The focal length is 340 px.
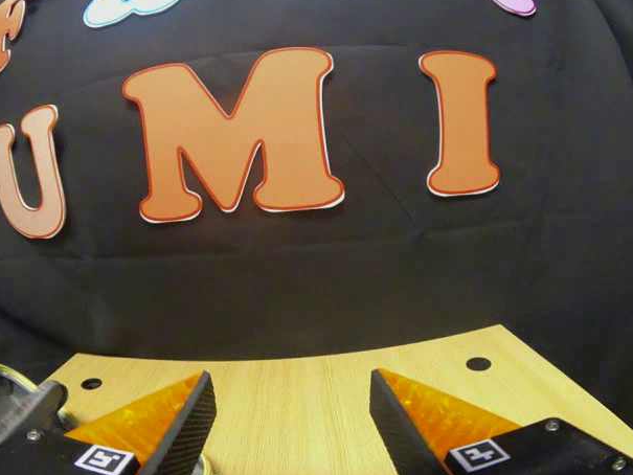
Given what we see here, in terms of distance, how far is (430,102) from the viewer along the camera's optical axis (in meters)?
0.511

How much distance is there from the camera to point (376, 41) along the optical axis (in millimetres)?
466

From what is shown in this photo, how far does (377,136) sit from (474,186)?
0.718 feet

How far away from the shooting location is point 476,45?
1.574 ft

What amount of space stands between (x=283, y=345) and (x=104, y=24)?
2.649ft

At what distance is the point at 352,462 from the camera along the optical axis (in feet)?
1.256

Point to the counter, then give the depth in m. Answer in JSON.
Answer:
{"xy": [302, 407], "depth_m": 0.527}

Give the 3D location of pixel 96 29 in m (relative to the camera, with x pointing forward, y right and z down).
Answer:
(0.397, -0.390, -0.436)

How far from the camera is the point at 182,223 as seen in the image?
53.7 centimetres

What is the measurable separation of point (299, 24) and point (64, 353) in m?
0.956

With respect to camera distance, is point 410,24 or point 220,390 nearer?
point 410,24

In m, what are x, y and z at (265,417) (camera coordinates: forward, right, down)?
(0.499, -0.080, 0.357)

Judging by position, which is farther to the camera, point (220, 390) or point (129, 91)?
point (220, 390)

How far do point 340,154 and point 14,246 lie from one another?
2.330 feet

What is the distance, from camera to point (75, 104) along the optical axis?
43.6cm

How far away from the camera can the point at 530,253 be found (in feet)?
2.116

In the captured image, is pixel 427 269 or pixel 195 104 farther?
pixel 427 269

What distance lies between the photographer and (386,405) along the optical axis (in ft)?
0.408
